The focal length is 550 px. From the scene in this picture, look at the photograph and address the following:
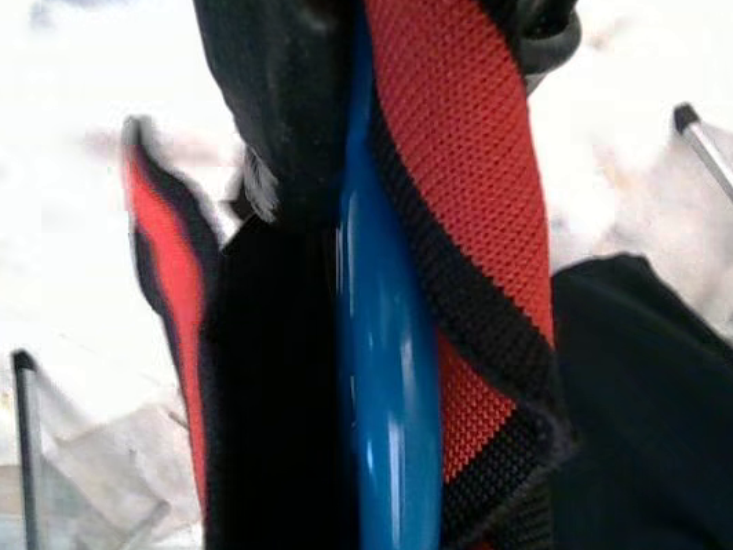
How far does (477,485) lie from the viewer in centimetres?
6.1

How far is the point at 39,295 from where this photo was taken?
834 mm

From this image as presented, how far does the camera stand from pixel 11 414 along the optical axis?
0.935m

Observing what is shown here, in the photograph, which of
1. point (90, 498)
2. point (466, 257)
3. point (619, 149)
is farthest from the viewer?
point (90, 498)

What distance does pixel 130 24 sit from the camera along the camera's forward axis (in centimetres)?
65.5

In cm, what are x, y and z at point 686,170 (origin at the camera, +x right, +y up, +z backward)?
(50.3, 16.5, -86.3)

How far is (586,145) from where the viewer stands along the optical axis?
0.819 m

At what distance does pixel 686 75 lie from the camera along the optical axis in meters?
0.790

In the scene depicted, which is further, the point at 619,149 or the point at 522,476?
the point at 619,149

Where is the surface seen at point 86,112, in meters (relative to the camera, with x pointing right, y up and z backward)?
(-0.372, 0.216, -0.704)

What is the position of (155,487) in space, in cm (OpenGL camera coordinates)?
(-41.4, -41.5, -105.8)

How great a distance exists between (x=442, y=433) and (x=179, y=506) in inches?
46.83

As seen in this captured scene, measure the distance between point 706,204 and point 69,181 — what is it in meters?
0.987

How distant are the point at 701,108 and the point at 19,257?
3.439 ft

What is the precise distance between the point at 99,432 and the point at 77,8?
0.706 m

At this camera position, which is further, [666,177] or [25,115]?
[666,177]

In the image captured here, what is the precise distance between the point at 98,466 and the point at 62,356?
0.258 metres

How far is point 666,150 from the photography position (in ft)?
2.767

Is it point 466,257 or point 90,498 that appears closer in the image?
point 466,257

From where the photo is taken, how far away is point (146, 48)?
671 mm

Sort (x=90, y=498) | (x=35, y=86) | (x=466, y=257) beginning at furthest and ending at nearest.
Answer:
(x=90, y=498), (x=35, y=86), (x=466, y=257)

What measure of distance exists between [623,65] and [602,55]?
37 mm

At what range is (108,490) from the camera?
1.047 meters
